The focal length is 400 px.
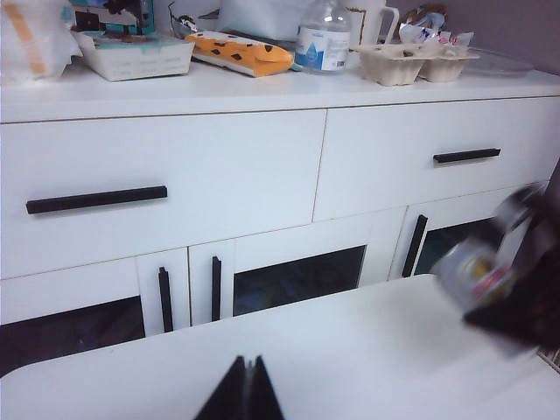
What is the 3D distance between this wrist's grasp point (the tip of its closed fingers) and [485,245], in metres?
0.34

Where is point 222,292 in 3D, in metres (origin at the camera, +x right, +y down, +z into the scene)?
(-0.104, 0.131, 0.639)

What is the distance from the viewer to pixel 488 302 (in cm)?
36.3

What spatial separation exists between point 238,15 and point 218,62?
225 millimetres

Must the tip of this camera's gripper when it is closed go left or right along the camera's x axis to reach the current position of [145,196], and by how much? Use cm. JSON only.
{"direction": "left", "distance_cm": 16.5}

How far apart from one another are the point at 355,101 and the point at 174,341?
1.405 feet

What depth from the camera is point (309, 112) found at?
54.3cm

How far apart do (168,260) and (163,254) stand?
0.046ft

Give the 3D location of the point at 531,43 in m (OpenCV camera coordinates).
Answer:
(0.526, -0.362, 0.857)

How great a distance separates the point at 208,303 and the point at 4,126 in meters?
0.37

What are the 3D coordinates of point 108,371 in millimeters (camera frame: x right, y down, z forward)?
(-231, 208, 517)

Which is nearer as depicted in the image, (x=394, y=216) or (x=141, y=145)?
(x=141, y=145)

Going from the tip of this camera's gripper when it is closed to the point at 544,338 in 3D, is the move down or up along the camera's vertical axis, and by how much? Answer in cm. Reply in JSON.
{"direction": "down", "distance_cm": 6.9}

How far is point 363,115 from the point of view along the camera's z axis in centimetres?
58.5

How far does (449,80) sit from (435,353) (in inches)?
17.47

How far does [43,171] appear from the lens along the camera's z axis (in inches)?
17.27

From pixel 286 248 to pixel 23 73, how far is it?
0.42 m

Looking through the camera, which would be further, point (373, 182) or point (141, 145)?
point (373, 182)

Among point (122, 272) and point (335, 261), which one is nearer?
point (122, 272)

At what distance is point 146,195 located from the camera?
1.606ft

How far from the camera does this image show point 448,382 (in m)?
0.55

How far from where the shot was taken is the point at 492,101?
688 mm

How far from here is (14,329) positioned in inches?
20.51

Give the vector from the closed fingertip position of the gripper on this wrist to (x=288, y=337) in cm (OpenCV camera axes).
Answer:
(1.0, 15.0, 49.7)

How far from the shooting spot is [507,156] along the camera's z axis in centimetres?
78.4
